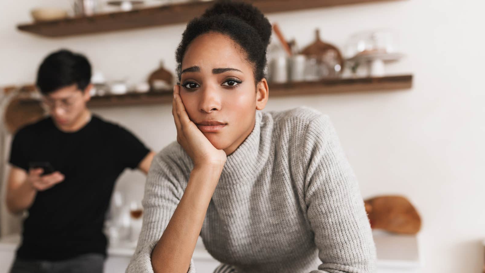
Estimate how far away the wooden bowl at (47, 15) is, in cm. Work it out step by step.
Edges: (30, 14), (69, 14)
True span ≈ 21.6 cm
Span in the image = 69 − 30 = 39 px
Focal length ≈ 490 px
Depth = focal length × true span ÷ span in the image = 490 × 21.6 ÷ 39 = 271.4 cm
